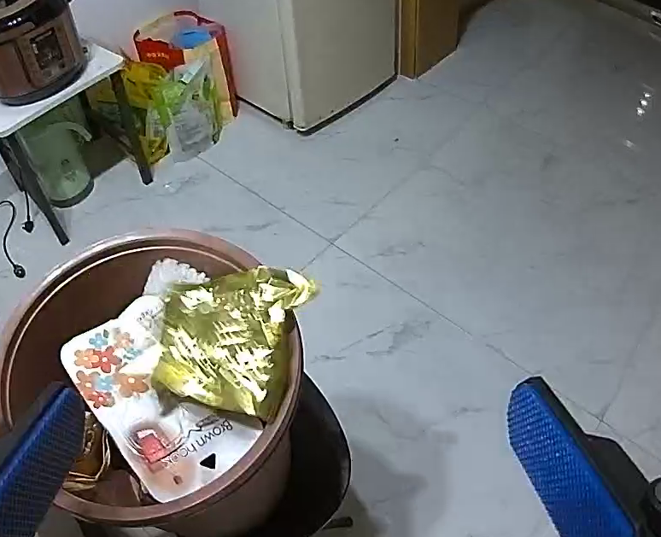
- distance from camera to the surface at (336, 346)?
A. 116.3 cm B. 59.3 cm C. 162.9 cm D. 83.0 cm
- A. 116.3 cm
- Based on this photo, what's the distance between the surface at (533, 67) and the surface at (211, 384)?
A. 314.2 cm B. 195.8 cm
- B. 195.8 cm
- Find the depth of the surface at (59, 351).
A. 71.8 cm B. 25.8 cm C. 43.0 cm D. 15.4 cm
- C. 43.0 cm
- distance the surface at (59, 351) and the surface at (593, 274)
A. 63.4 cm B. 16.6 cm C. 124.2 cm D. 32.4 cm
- C. 124.2 cm
